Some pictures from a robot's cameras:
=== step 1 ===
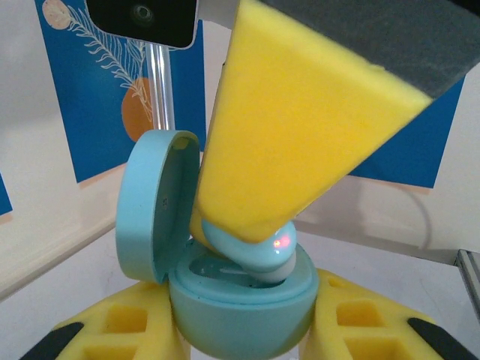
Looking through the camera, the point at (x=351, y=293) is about 7.2 cm away.
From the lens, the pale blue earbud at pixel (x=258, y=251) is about 5.8 cm away.
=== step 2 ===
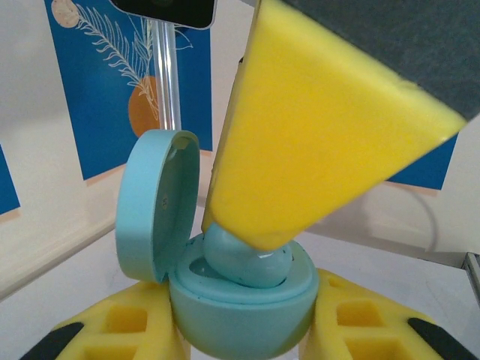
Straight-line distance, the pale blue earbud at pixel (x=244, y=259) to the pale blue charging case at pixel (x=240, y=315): 1.1 cm.
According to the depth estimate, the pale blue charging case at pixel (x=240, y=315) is 6.1 cm from the camera.
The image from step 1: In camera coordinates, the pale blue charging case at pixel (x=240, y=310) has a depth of 6.0 cm.
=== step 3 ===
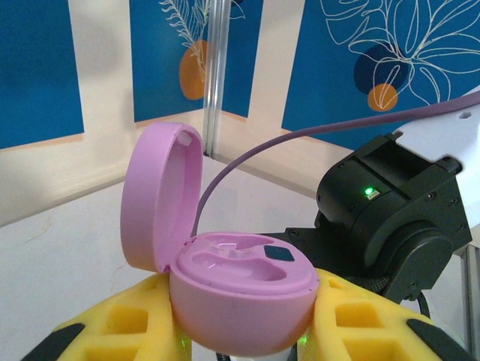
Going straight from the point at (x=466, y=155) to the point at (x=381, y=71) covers 55.7 cm.
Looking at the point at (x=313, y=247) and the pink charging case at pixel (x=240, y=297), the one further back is the point at (x=313, y=247).
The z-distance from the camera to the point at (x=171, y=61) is 74.0 cm.
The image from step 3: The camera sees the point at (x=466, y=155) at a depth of 15.7 cm.
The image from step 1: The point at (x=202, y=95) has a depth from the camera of 74.0 cm.
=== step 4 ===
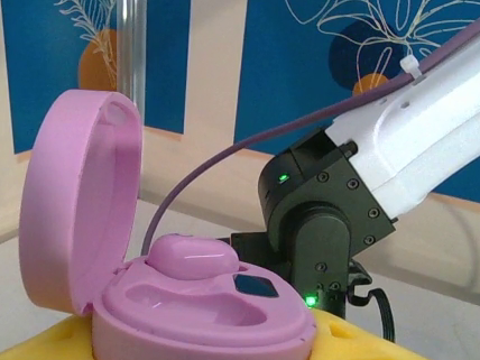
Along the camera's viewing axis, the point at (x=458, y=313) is 62.9 cm out.
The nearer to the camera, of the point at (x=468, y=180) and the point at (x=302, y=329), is the point at (x=302, y=329).
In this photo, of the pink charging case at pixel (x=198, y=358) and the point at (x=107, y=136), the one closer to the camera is the pink charging case at pixel (x=198, y=358).
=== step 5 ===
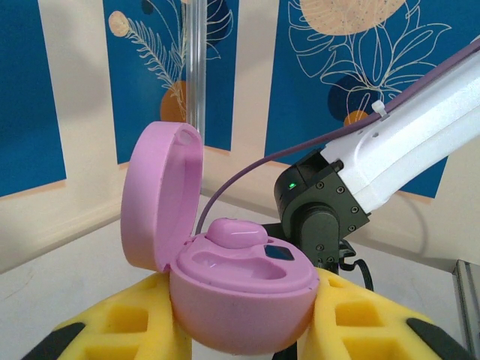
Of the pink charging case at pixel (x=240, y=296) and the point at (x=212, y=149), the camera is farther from the point at (x=212, y=149).
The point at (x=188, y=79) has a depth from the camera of 85.2 cm.
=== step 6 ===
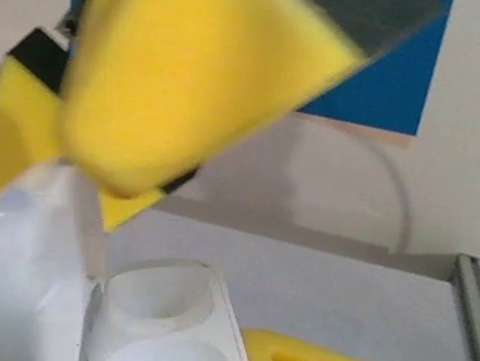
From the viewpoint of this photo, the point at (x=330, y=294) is 61.4 cm away.
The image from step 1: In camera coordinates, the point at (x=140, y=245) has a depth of 6.2 cm.
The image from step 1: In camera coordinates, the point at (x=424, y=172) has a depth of 59.0 cm.
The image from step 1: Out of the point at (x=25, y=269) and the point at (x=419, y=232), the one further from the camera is the point at (x=419, y=232).
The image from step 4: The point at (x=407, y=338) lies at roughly 56.8 cm from the camera.
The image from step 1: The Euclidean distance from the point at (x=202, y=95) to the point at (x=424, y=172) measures 52.8 cm.
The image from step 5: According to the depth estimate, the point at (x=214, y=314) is 6.1 cm from the camera.
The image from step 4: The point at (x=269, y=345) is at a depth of 6.3 cm.
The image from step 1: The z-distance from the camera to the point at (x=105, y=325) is 6.4 cm.
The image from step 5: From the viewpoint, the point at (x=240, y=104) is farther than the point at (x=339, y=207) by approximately 58.6 cm.
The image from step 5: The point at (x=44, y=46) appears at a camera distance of 51.8 cm.
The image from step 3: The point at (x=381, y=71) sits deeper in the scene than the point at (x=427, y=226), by 47.9 cm.
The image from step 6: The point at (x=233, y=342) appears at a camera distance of 7.0 cm.
